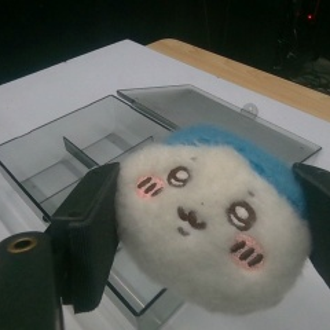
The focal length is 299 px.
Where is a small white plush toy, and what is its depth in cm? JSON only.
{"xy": [212, 215], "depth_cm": 7.2}
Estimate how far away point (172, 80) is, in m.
0.428
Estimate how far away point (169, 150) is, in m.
0.084
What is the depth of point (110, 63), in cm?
46.4
